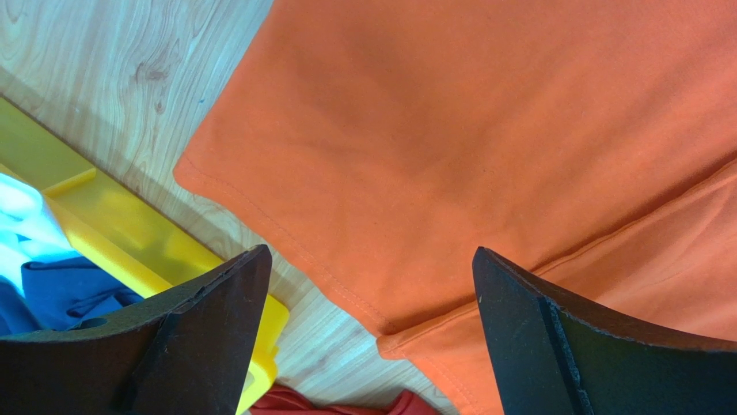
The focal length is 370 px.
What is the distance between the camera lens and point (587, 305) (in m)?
0.090

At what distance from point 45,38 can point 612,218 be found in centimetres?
35.2

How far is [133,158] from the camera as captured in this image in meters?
0.263

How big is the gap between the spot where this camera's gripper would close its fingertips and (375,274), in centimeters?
10.5

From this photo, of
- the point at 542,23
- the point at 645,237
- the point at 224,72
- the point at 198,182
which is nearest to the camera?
the point at 542,23

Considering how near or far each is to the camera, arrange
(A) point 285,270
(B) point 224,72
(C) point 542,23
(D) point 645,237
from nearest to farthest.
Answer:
(C) point 542,23, (D) point 645,237, (B) point 224,72, (A) point 285,270

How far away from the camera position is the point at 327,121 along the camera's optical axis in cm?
20.9

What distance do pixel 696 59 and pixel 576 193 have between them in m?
0.072

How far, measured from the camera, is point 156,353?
0.072 m

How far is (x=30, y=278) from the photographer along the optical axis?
0.227 meters

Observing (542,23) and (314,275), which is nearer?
(542,23)

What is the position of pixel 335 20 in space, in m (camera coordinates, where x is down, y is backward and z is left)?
(-0.093, -0.182, 0.018)

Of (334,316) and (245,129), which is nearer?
(245,129)

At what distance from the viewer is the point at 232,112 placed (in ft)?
0.729

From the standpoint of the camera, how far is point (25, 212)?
0.206 meters

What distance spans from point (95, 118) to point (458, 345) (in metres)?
0.295

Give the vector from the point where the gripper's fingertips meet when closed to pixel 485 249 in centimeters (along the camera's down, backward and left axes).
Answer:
(-0.4, 0.9, -4.3)

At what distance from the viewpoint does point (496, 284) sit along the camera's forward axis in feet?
0.401

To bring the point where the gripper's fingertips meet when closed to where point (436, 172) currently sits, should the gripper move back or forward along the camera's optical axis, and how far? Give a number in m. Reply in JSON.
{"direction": "forward", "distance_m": 0.056}

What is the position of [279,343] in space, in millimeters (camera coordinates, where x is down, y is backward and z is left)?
(113, -319, 81)

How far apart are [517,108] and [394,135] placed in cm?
6.3

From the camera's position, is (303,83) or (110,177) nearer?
(303,83)

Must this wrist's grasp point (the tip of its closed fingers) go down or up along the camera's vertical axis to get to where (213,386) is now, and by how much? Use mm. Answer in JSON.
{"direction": "down", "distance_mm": 27}

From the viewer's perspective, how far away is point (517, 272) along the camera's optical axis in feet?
0.376

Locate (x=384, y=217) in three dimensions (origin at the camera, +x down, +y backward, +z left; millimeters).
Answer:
(3, -228, -7)

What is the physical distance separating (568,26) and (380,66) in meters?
0.085

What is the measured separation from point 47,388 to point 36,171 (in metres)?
0.255
